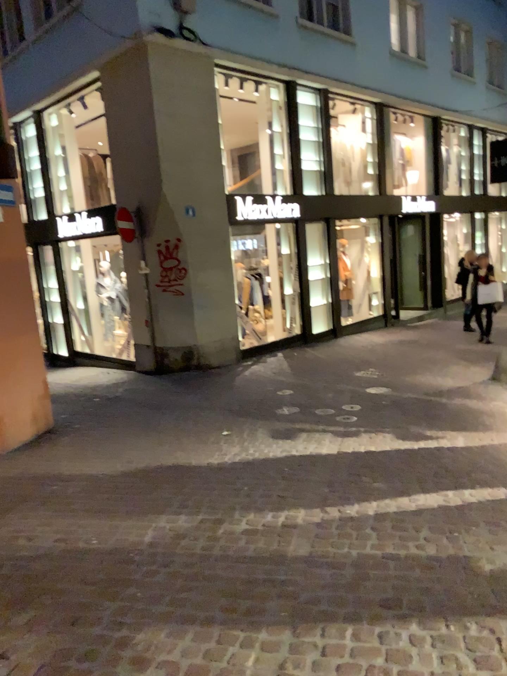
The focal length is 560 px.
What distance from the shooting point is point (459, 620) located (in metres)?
2.27

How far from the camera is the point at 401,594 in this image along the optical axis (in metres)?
2.49

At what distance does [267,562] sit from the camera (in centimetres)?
286

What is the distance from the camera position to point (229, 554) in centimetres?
297

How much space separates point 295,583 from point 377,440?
226cm

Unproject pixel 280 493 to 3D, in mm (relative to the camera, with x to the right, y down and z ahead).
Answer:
(186, 1101, 3766)

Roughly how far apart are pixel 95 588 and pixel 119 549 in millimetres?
400

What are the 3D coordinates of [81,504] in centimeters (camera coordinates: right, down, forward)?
(-115, 117, 377)

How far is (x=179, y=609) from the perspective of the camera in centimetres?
250

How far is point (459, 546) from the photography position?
286cm

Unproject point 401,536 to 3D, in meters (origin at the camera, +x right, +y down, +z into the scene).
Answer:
(0.81, 1.11, 3.02)

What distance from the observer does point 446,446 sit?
447 cm

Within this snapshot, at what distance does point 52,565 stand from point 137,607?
27.3 inches

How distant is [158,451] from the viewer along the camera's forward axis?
4801 millimetres

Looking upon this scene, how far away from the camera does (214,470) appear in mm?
4312
